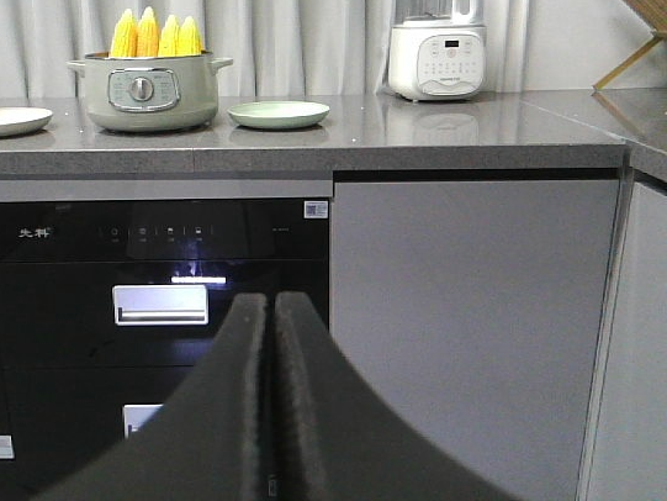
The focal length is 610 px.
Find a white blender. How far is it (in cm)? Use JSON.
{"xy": [439, 20], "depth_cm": 137.8}
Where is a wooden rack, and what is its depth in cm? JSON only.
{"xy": [641, 12], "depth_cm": 134.9}
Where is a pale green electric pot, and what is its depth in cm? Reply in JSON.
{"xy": [143, 94], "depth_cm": 103.1}
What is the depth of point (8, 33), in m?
1.559
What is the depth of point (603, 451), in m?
1.081
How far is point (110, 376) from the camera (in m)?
1.109
